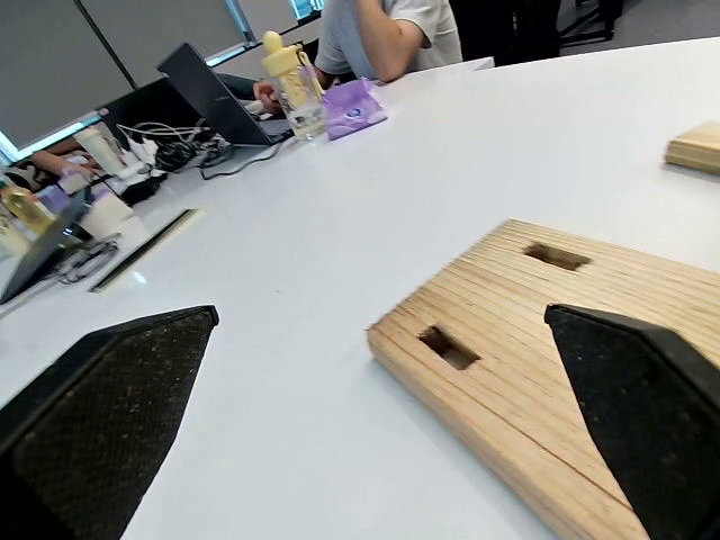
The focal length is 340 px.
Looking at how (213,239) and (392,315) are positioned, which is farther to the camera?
(213,239)

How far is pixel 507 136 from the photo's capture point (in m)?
0.391

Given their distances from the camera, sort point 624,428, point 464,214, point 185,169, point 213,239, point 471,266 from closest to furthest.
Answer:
point 624,428 < point 471,266 < point 464,214 < point 213,239 < point 185,169

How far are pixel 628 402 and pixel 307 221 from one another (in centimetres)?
38.4

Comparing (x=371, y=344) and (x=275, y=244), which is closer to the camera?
(x=371, y=344)

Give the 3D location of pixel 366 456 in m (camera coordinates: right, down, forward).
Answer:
(-0.001, 0.085, 0.176)

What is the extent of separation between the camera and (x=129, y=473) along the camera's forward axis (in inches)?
2.53

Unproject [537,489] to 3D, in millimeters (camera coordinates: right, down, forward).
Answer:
(59, 70, 120)

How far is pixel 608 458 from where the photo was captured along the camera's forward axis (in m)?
0.073

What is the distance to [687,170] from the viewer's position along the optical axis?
24.9 centimetres

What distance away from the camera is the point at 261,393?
0.232m

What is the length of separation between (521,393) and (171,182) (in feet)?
3.034

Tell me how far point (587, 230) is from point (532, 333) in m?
0.121

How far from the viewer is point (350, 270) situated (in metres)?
0.307

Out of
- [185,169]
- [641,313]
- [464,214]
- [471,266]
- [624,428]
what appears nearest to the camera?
[624,428]

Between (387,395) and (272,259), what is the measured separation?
0.750 feet

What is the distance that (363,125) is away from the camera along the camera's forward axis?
0.614 m

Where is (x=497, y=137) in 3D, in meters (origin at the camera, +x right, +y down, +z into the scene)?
(0.150, -0.178, 0.398)

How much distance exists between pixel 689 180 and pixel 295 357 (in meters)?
0.310

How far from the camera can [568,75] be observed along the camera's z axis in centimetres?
45.0

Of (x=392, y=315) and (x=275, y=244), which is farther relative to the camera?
(x=275, y=244)

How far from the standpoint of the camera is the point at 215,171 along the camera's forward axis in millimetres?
767

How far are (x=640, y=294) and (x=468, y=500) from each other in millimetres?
125
